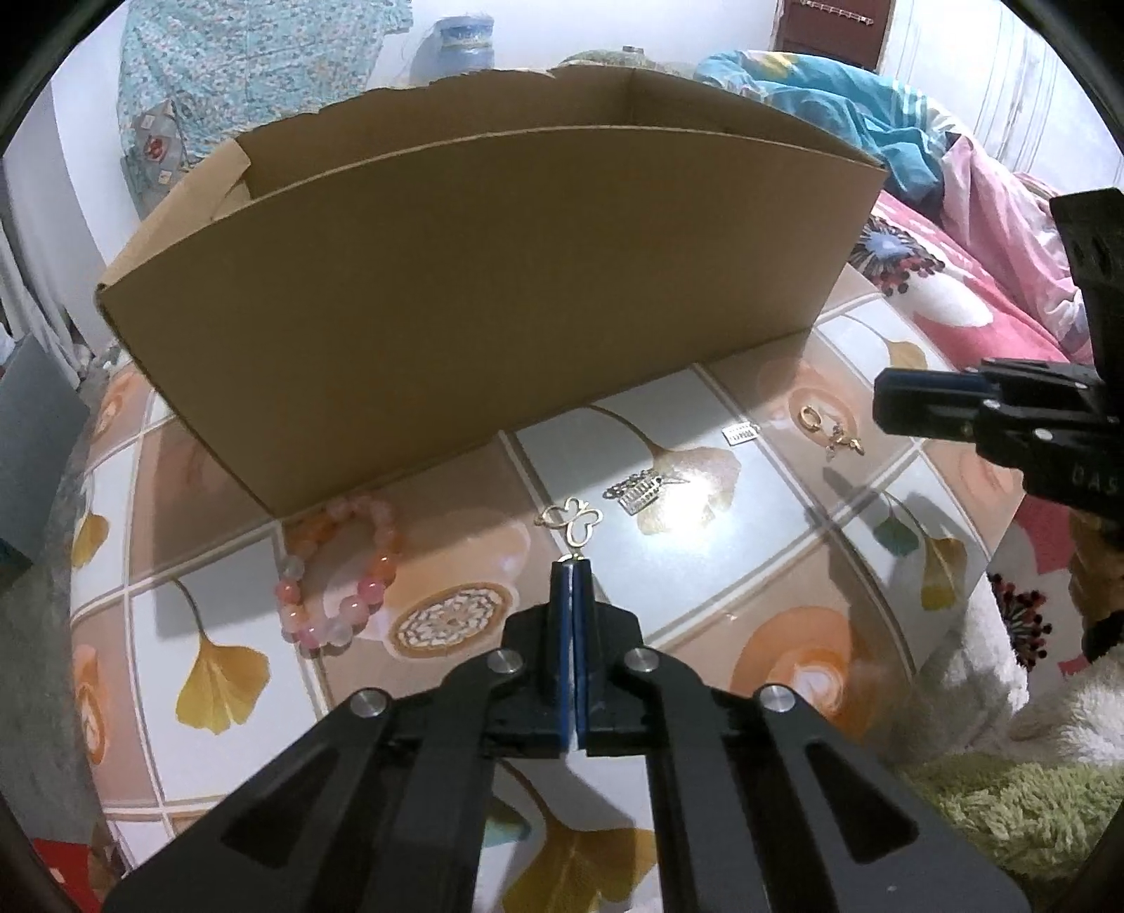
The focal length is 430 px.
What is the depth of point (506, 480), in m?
0.16
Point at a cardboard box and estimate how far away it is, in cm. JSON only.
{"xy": [384, 280], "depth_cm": 9.1}
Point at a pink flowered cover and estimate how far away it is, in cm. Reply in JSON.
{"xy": [903, 267], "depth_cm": 25.8}
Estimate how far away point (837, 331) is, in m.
0.22
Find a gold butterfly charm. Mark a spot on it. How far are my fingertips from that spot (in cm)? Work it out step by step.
Where the fingertips would meet: pixel (561, 586), depth ≈ 13.1 cm
Gold butterfly charm: pixel (575, 527), depth ≈ 15.0 cm
Ahead = object depth - fingertip depth = 15.0 - 13.1 = 1.9 cm
Right of the fingertips ≈ 0.5 cm
Down from the fingertips ≈ -1.6 cm
Total distance = √(ahead² + right² + down²) = √(1.9² + 0.5² + (-1.6)²) = 2.5 cm
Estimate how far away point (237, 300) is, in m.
0.07
